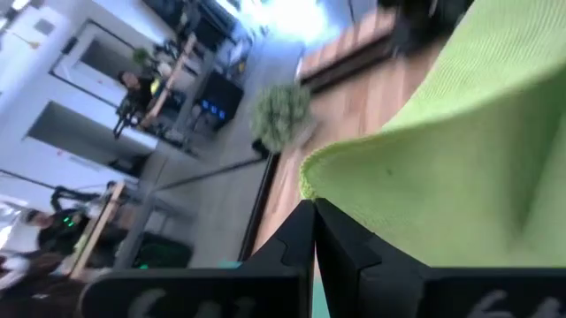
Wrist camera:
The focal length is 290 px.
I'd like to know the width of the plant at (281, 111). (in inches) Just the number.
5.3

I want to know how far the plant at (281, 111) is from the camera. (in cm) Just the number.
54.8

